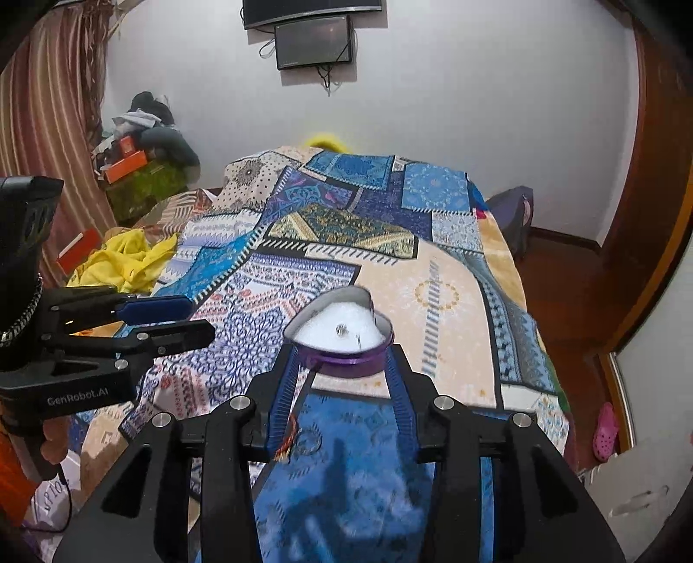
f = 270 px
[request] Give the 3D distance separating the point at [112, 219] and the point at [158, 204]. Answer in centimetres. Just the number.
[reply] 73.2
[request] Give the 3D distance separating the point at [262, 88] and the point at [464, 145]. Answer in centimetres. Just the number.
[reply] 117.2
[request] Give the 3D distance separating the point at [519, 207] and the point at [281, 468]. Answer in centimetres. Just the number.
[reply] 147.7
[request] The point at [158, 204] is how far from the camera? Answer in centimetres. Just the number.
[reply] 108.2
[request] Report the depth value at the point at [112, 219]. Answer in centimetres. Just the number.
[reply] 134.3
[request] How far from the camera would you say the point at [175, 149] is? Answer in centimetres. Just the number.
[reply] 132.1
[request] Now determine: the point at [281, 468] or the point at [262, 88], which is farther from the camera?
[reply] point at [262, 88]
